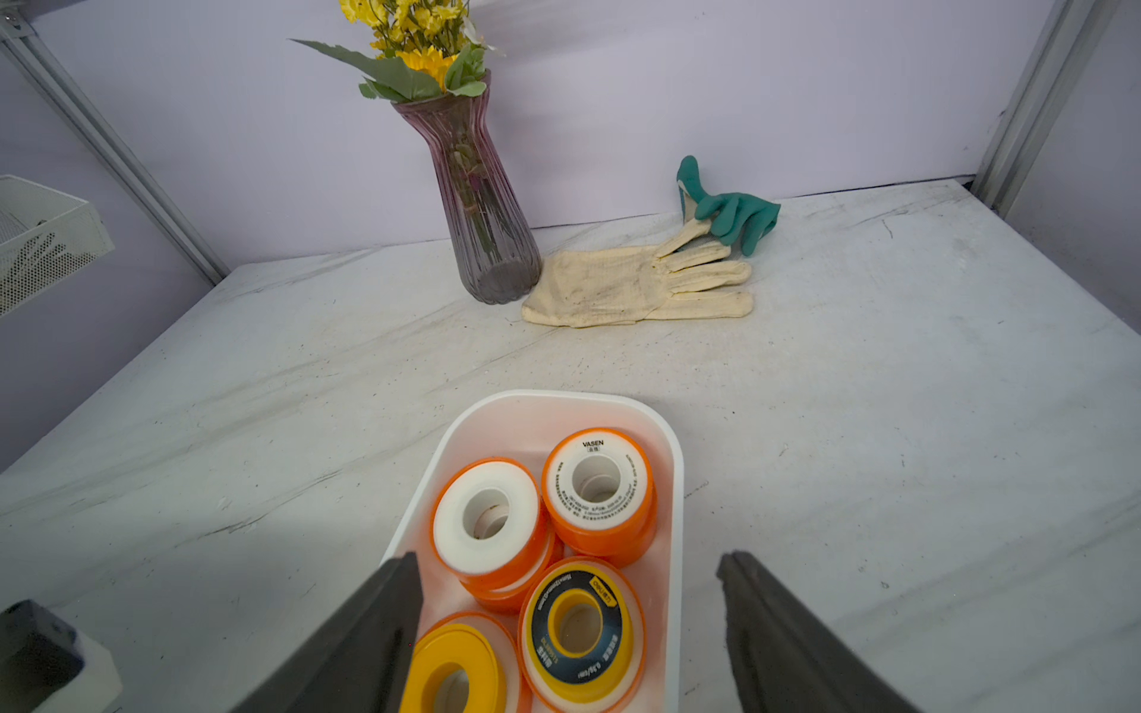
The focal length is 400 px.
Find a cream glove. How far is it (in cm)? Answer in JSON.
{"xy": [620, 286], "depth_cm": 45.8}
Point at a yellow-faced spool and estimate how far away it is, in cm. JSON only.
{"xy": [580, 622], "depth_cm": 21.7}
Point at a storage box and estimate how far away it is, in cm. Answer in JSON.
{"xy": [517, 424], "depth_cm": 31.7}
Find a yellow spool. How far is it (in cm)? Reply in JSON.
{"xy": [453, 649], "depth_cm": 21.4}
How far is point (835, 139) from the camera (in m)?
0.479
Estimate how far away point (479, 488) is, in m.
0.267
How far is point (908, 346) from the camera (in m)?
0.339
